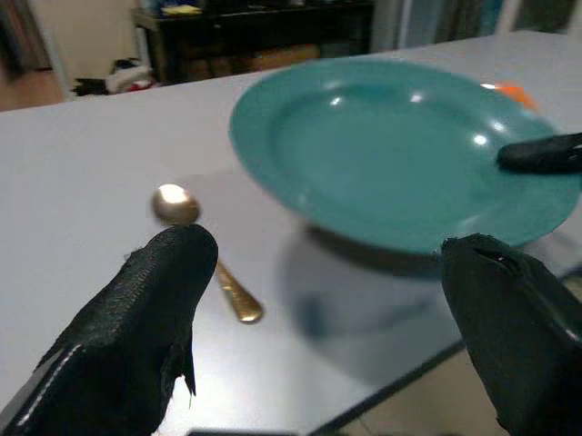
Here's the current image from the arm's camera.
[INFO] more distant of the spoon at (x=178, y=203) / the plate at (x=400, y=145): the spoon
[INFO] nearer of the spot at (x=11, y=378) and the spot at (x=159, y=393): the spot at (x=159, y=393)
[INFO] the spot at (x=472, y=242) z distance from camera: 90 millimetres
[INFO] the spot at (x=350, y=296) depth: 253 millimetres
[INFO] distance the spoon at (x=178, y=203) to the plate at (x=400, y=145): 193 millimetres
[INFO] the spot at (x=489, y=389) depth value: 79 millimetres
